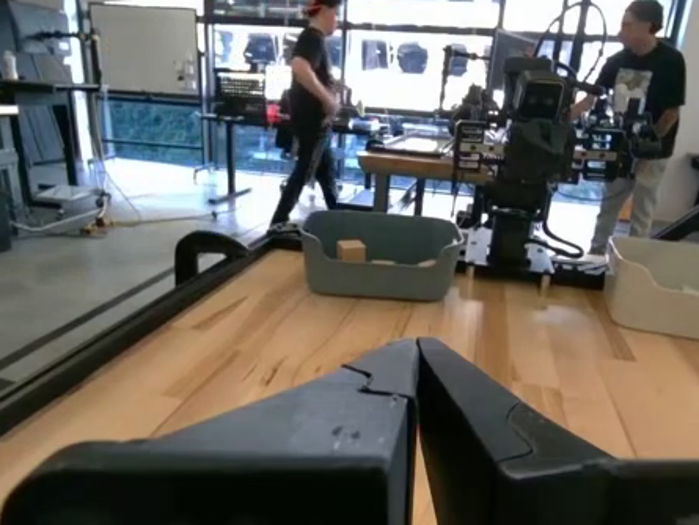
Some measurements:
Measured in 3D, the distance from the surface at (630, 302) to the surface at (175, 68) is 4852 millimetres.
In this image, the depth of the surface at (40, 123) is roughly 3935 millimetres.
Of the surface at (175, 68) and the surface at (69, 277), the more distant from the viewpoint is the surface at (175, 68).
